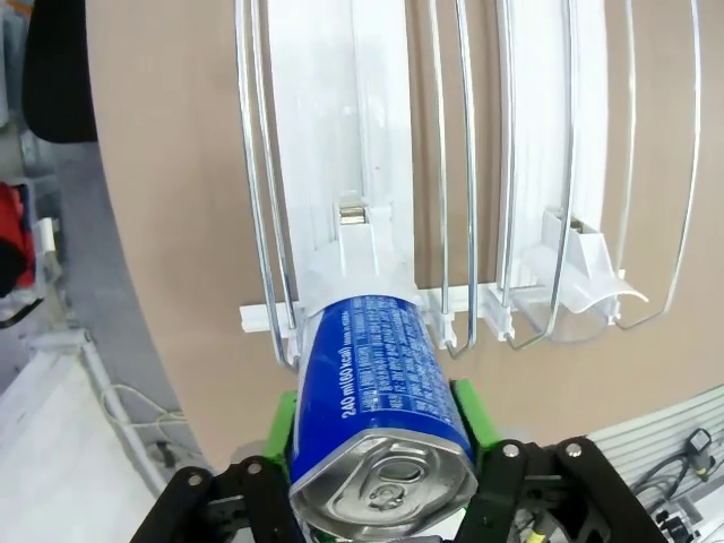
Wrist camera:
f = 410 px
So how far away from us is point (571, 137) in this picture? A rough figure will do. 0.19 m
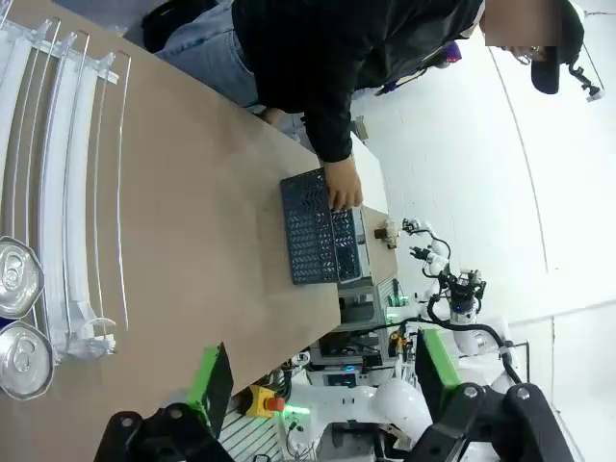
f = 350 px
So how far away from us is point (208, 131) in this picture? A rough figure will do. 0.62 m
